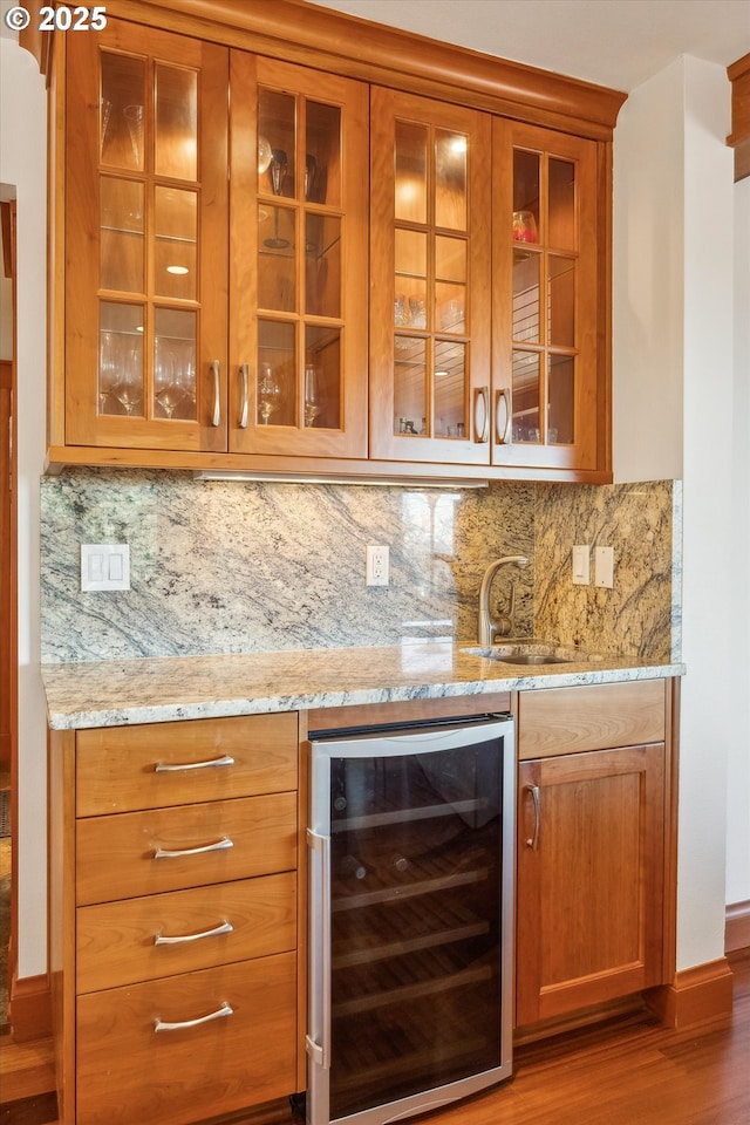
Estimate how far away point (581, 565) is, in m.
2.45
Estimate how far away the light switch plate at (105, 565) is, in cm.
204.9
